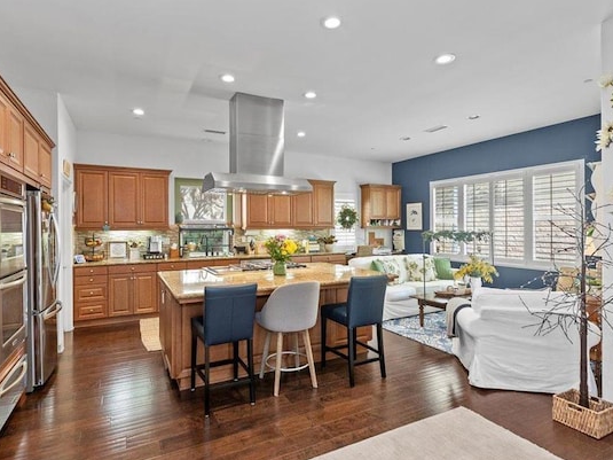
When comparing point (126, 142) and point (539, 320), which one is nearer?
point (539, 320)

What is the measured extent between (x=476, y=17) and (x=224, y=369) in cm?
356

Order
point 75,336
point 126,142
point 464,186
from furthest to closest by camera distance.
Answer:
point 464,186, point 126,142, point 75,336

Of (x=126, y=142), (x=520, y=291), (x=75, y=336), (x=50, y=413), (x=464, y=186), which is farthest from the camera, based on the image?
(x=464, y=186)

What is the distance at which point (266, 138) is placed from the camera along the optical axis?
4.32 m

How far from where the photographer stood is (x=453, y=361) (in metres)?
3.89

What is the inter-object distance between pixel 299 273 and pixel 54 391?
8.24 feet

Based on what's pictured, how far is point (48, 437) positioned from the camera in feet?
7.90

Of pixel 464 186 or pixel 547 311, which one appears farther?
pixel 464 186

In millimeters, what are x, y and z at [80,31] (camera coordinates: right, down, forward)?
(-1791, -1570, 2792)

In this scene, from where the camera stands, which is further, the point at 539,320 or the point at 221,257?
the point at 221,257

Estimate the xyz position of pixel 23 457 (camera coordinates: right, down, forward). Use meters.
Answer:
(-1.80, 1.44, 2.21)

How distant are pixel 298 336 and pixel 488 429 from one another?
1.78 metres

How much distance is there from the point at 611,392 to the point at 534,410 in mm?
580

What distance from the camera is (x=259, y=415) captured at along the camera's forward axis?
2.76 meters

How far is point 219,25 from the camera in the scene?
2.78 metres

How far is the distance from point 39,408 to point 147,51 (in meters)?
3.10

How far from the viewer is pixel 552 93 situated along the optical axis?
438cm

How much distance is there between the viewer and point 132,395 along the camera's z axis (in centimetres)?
303

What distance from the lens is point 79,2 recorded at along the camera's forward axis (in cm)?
244

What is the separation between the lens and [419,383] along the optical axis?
3.36m

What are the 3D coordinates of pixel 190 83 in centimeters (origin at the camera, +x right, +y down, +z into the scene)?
(-125, -157, 383)

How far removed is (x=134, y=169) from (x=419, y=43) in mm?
4581
